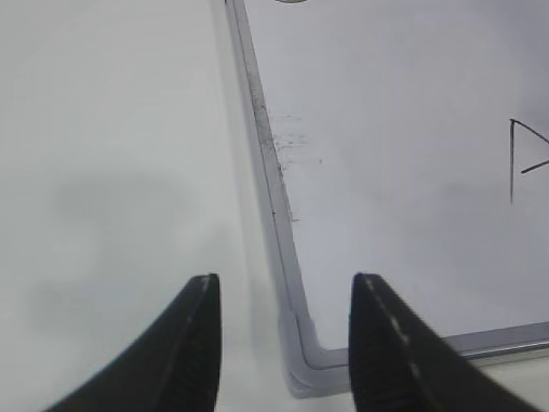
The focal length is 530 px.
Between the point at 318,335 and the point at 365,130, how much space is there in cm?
17.4

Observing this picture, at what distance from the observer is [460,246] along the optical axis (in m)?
0.36

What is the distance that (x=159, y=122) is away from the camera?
43.4cm

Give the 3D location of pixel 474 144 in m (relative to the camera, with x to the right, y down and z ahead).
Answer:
(0.155, -0.048, 0.409)

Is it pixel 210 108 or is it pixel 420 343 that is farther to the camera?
pixel 210 108

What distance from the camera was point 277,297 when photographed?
0.34 m

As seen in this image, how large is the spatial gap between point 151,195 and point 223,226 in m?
0.06

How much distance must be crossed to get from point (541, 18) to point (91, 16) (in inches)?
17.26

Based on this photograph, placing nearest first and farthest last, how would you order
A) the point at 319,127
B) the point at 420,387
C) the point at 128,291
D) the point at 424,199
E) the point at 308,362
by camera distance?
the point at 420,387 < the point at 308,362 < the point at 128,291 < the point at 424,199 < the point at 319,127

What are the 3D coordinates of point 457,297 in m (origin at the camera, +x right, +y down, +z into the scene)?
(0.114, 0.057, 0.336)

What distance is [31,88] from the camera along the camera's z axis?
1.508 ft

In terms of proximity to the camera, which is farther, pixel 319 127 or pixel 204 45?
pixel 204 45

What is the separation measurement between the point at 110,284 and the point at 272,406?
12.9cm

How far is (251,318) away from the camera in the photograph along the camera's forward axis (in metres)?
0.34

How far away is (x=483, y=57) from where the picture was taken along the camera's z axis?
0.47 meters

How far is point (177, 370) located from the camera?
0.267 ft

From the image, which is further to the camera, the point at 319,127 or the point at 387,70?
the point at 387,70

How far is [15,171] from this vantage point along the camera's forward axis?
405 millimetres

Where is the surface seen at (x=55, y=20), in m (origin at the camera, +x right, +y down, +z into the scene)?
(-0.215, -0.183, 0.516)

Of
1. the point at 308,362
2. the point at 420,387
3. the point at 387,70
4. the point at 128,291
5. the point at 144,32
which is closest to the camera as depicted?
the point at 420,387

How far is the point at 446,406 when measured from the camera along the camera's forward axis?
0.07 metres

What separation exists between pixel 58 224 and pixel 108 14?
0.819 feet

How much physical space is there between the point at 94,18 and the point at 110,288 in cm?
30.0
